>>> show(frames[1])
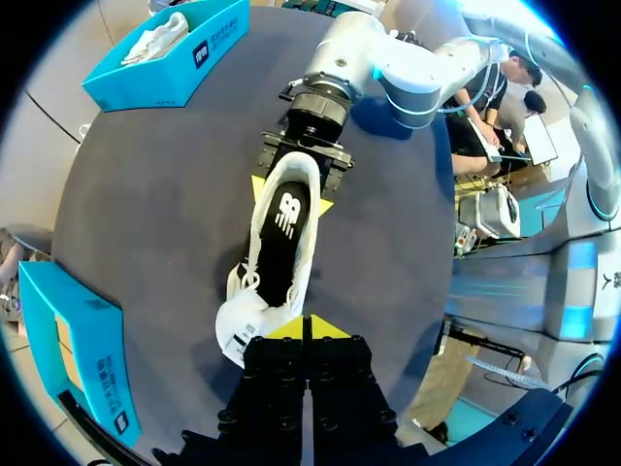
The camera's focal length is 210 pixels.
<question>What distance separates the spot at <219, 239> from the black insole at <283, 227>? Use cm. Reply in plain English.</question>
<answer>The 3D distance between the spot at <219, 239> and the black insole at <283, 227> comes to 10.5 cm.</answer>
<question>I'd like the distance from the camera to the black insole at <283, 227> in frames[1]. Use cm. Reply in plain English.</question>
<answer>From where the picture was taken, the black insole at <283, 227> in frames[1] is about 27.9 cm away.</answer>
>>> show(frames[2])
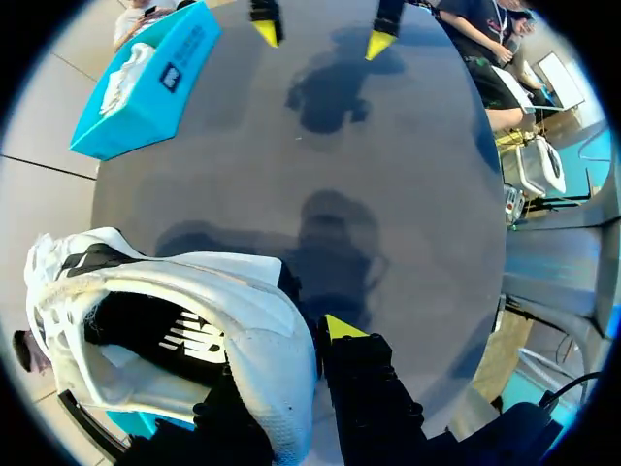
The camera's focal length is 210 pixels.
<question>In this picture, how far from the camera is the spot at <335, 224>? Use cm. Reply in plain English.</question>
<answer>Looking through the camera, the spot at <335, 224> is about 27.8 cm away.</answer>
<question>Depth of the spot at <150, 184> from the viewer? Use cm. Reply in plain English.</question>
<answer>The distance between the camera and the spot at <150, 184> comes out to 29.7 cm.</answer>
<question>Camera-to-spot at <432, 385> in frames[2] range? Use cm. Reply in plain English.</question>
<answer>Relative to the camera, the spot at <432, 385> in frames[2] sits at a depth of 26.5 cm.</answer>
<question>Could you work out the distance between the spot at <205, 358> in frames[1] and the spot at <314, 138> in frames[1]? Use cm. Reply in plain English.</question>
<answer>The 3D distance between the spot at <205, 358> in frames[1] and the spot at <314, 138> in frames[1] comes to 37.1 cm.</answer>
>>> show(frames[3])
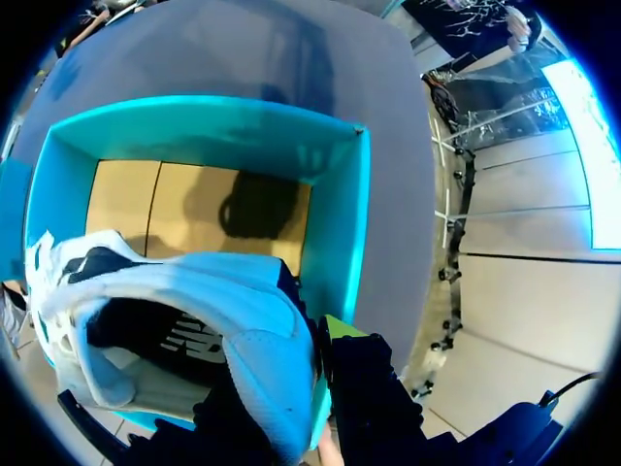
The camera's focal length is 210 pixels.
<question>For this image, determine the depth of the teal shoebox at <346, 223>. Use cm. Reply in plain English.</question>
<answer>Seen from the camera, the teal shoebox at <346, 223> lies at a depth of 14.4 cm.</answer>
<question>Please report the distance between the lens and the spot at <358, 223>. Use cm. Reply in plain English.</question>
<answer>The spot at <358, 223> has a depth from the camera of 13.0 cm.</answer>
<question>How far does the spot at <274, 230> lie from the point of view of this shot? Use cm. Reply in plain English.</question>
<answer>The distance between the camera and the spot at <274, 230> comes out to 25.1 cm.</answer>
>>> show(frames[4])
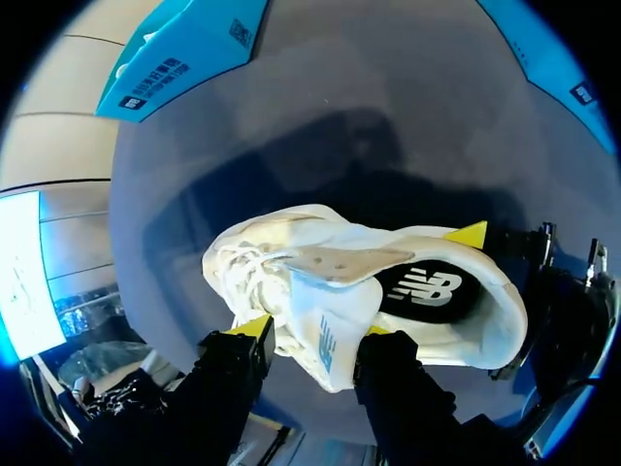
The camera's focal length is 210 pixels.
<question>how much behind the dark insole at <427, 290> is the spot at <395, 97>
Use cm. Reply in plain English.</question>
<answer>Along the optical axis, the spot at <395, 97> lies beyond the dark insole at <427, 290> by 2.2 cm.</answer>
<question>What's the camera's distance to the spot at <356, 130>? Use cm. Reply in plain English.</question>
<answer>Judging by eye, the spot at <356, 130> is 18.2 cm from the camera.</answer>
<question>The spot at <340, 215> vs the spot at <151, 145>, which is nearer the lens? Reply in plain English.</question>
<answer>Between the spot at <340, 215> and the spot at <151, 145>, the lens is nearest to the spot at <340, 215>.</answer>
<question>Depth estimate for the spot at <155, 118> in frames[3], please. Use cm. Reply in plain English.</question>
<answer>The spot at <155, 118> in frames[3] appears at a camera distance of 11.4 cm.</answer>
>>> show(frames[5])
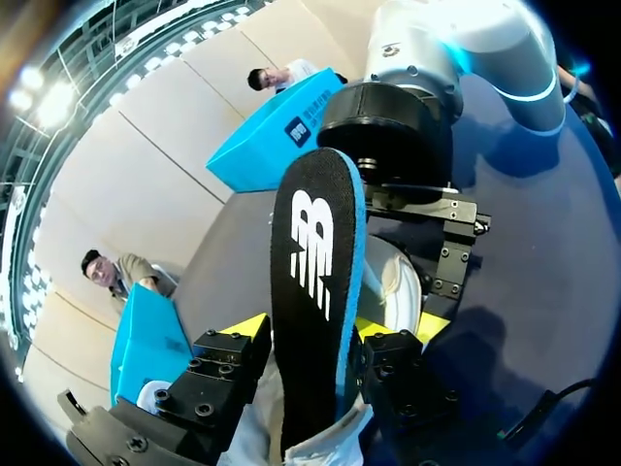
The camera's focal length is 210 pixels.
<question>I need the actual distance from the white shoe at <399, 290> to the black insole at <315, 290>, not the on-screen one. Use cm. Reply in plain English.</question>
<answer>Taking depth into account, the white shoe at <399, 290> and the black insole at <315, 290> are 4.3 cm apart.</answer>
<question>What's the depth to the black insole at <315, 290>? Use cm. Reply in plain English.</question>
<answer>The black insole at <315, 290> is at a depth of 9.1 cm.</answer>
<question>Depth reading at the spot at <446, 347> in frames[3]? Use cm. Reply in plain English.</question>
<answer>The range from the camera to the spot at <446, 347> in frames[3] is 130.9 cm.</answer>
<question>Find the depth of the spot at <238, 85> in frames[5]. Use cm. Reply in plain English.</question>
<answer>The camera sees the spot at <238, 85> in frames[5] at a depth of 156.6 cm.</answer>
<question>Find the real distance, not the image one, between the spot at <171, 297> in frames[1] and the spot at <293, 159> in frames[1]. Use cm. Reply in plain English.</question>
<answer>The spot at <171, 297> in frames[1] and the spot at <293, 159> in frames[1] are 27.6 cm apart.</answer>
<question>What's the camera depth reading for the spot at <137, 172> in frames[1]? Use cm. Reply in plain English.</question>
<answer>The spot at <137, 172> in frames[1] lies at roughly 26.8 cm from the camera.</answer>
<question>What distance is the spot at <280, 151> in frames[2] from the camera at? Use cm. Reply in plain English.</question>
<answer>The camera is separated from the spot at <280, 151> in frames[2] by 28.3 cm.</answer>
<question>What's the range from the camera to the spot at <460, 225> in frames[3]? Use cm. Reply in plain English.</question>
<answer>Seen from the camera, the spot at <460, 225> in frames[3] lies at a depth of 128.4 cm.</answer>
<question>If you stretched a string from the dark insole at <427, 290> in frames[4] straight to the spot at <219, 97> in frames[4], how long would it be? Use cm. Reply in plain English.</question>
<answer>Going straight from the dark insole at <427, 290> in frames[4] to the spot at <219, 97> in frames[4] covers 34.8 cm.</answer>
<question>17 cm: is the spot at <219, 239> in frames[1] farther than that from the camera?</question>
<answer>Yep.</answer>
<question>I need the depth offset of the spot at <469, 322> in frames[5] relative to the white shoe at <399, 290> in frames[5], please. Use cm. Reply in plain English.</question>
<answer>Subtracting the depth of the white shoe at <399, 290> in frames[5] from that of the spot at <469, 322> in frames[5] gives 3.2 cm.</answer>
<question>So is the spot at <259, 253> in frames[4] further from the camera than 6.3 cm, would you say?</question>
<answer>Yep.</answer>
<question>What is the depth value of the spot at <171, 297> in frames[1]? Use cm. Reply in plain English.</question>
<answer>The z-distance from the camera to the spot at <171, 297> in frames[1] is 26.4 cm.</answer>
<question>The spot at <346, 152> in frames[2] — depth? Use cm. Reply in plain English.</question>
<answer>The spot at <346, 152> in frames[2] appears at a camera distance of 27.7 cm.</answer>
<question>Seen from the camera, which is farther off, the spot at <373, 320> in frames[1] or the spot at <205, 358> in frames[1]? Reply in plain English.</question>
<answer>Between the spot at <373, 320> in frames[1] and the spot at <205, 358> in frames[1], the object deeper in the scene is the spot at <373, 320> in frames[1].</answer>
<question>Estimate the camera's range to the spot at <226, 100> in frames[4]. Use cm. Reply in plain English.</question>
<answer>The range from the camera to the spot at <226, 100> in frames[4] is 22.5 cm.</answer>
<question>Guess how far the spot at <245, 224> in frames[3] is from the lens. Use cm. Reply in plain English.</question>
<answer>The distance between the camera and the spot at <245, 224> in frames[3] comes out to 24.3 cm.</answer>
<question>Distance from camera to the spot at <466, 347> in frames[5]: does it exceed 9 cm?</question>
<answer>Yep.</answer>
